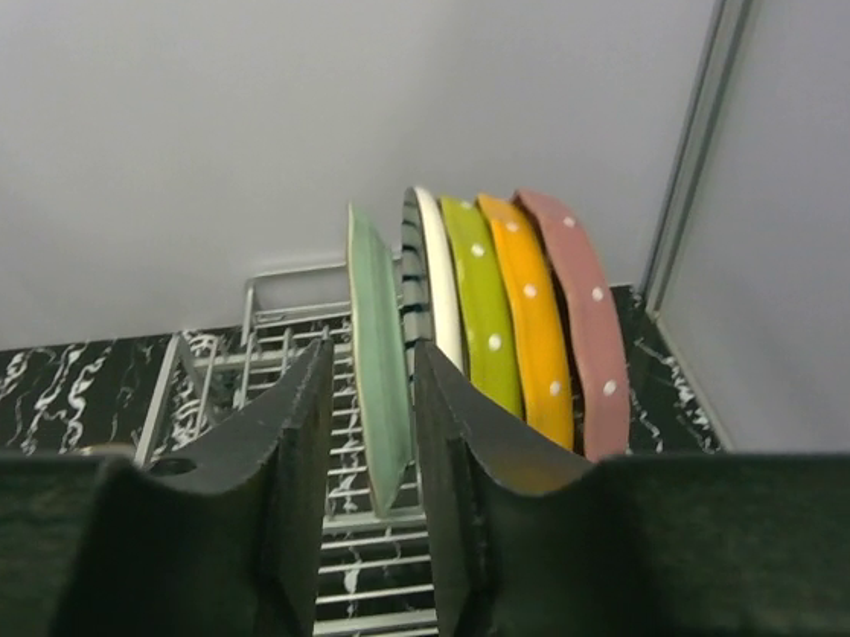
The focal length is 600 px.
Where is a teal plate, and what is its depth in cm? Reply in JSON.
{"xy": [378, 340], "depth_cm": 29.7}
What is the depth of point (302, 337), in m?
0.738
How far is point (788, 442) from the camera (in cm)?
54.6
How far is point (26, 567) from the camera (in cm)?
3.0
